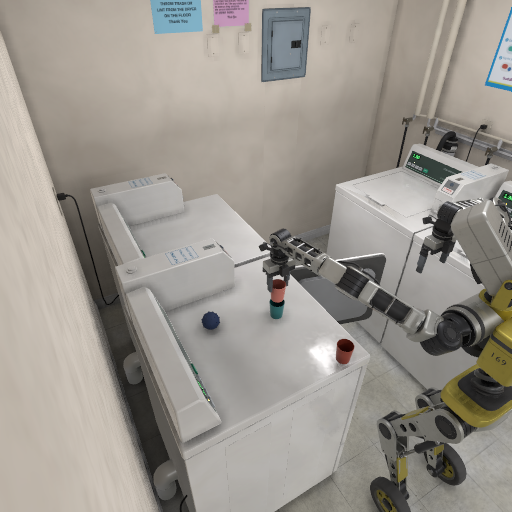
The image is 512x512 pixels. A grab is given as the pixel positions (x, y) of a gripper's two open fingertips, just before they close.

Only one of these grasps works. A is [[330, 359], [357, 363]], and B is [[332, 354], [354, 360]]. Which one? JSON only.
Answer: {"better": "B", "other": "slips"}

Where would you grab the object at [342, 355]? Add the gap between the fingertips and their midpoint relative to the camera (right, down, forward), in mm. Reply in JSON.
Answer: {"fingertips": [[330, 355], [357, 358]], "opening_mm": 89, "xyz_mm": [301, 345, 1295]}

